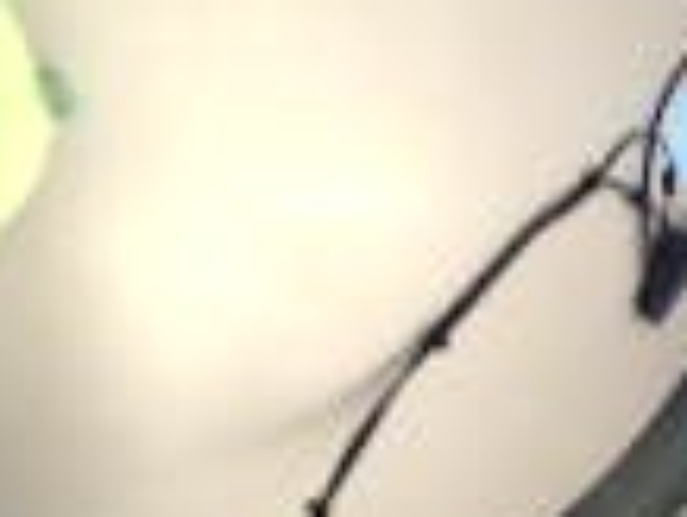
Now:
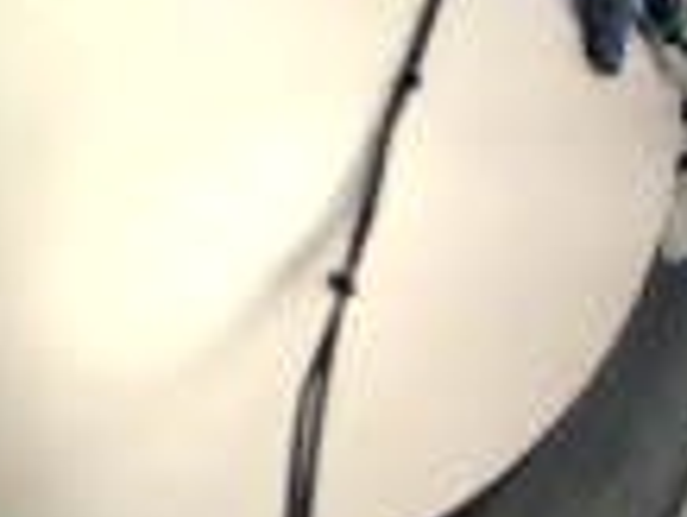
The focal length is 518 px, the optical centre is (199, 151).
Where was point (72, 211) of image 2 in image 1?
[139, 473]
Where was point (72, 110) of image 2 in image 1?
[151, 414]
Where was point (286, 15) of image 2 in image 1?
[359, 336]
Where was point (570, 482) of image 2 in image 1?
out of view
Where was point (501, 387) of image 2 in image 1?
out of view
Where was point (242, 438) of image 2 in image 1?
out of view
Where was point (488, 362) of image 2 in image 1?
out of view
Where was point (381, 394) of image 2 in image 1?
out of view
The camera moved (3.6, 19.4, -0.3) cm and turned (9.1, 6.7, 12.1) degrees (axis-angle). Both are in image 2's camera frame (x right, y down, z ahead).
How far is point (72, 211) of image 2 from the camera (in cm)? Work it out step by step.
In image 1: (139, 473)
Lens distortion: too large to triangulate
Depth ≈ 21.5 cm
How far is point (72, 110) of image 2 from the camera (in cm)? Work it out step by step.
In image 1: (151, 414)
Lens distortion: too large to triangulate
Depth ≈ 21.8 cm
